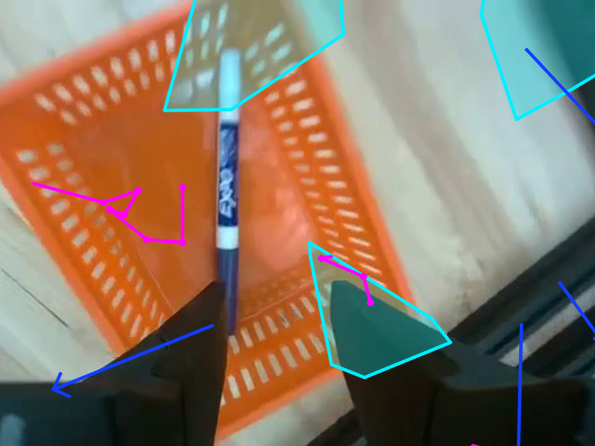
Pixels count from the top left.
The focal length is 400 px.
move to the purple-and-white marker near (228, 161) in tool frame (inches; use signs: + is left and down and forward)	1, -1, 3
